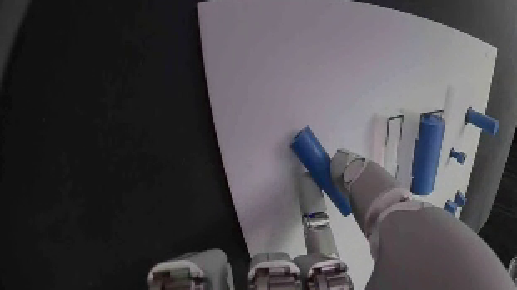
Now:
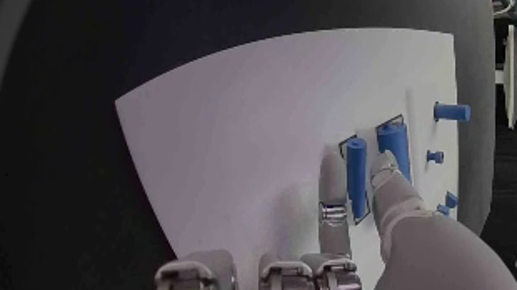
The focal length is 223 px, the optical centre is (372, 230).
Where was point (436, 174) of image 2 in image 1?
[453, 171]
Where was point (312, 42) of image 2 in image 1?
[385, 17]
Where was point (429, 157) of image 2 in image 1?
[452, 154]
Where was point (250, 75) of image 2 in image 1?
[328, 28]
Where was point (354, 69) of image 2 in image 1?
[412, 54]
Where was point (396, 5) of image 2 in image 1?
[457, 6]
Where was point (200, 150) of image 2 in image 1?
[270, 83]
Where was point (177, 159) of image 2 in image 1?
[246, 83]
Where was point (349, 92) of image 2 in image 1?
[403, 74]
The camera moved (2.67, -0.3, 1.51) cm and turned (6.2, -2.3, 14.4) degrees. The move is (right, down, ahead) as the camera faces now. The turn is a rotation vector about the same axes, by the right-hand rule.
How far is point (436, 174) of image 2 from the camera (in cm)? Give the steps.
Same point in image 1: (453, 171)
Lens distortion: too large to triangulate
Depth ≈ 30.0 cm
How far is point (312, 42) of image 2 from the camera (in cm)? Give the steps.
Same point in image 1: (385, 17)
Lens distortion: too large to triangulate
Depth ≈ 13.0 cm
